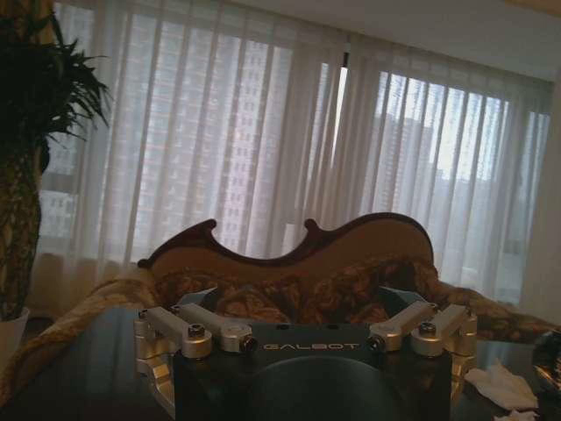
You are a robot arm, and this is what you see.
**Question:** Let me know the depth of the spot at (187,46). Round it.
**Answer:** 8 feet or so.

**Question:** I'm trying to figure out if the spot at (198,253) or the larger wad at (500,386) is closer to the camera. Which?
**Answer:** The larger wad at (500,386) is closest.

**Question:** From where the camera stands, is the spot at (80,401) or the spot at (337,160) closer?
**Answer:** It's the spot at (80,401).

**Question:** Given the spot at (433,275) and the spot at (488,178), return the one farther from the camera.
**Answer:** Probably the spot at (488,178).

**Question:** How far is the spot at (429,196) from me, looking through this camera? Round it.
**Answer:** 9 feet.

